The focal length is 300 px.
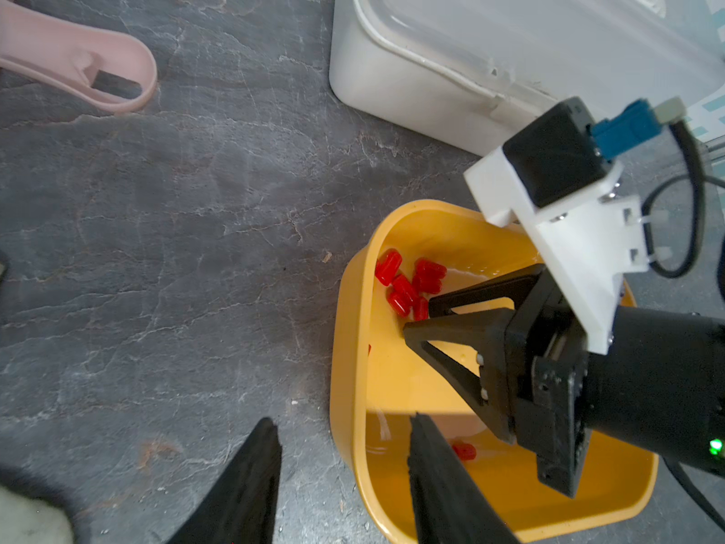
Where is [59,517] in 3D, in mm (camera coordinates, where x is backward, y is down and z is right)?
(-124, 99, -131)

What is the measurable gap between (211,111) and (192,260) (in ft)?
0.308

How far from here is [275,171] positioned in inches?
8.01

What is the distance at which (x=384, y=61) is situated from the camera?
7.54 inches

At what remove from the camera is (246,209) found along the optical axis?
0.191m

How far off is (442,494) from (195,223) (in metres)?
0.175

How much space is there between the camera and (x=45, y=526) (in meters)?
0.120

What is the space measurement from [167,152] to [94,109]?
0.042m

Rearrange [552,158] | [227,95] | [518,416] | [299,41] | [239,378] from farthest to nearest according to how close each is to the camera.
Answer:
[299,41] > [227,95] > [239,378] > [518,416] > [552,158]

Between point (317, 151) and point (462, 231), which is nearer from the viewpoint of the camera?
point (462, 231)

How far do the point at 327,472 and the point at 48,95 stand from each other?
0.840ft

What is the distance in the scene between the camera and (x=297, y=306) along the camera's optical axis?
0.196m

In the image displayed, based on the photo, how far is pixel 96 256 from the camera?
0.150m

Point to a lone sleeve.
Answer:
(464,451)

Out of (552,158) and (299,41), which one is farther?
(299,41)

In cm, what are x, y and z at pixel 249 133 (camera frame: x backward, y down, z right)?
(-19.9, -8.8, -7.7)

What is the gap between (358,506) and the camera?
0.635ft

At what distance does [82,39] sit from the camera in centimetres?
13.4
